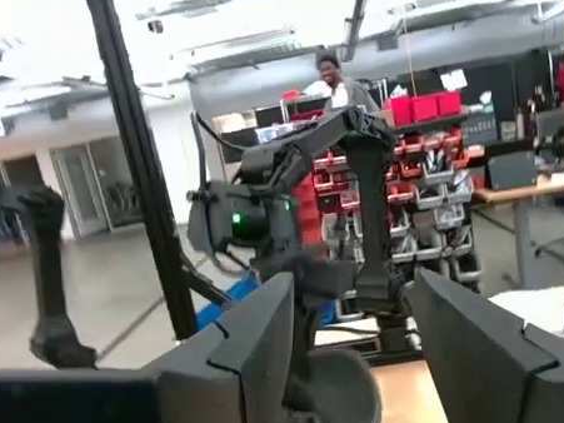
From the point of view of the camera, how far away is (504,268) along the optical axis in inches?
114.48

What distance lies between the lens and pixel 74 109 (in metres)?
5.54

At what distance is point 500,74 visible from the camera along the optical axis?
14.896 feet

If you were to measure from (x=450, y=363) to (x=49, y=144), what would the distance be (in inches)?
251.28

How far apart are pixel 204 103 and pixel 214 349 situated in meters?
5.75

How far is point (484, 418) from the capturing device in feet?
0.22

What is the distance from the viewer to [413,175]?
87.26 inches

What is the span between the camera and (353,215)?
240.5cm

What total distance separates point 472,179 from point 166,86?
14.408ft

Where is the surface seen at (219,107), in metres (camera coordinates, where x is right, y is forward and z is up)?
(-0.823, 5.507, 1.397)

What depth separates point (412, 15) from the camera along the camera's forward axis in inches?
190.33

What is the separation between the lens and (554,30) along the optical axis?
457.4 centimetres

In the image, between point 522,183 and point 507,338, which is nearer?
point 507,338

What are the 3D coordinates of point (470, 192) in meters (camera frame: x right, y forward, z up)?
(1.060, 2.182, 0.109)

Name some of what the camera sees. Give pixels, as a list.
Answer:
- person [330, 75]

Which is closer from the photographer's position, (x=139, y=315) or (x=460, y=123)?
(x=460, y=123)

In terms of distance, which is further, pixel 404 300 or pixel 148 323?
pixel 148 323

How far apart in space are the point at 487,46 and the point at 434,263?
3736 millimetres
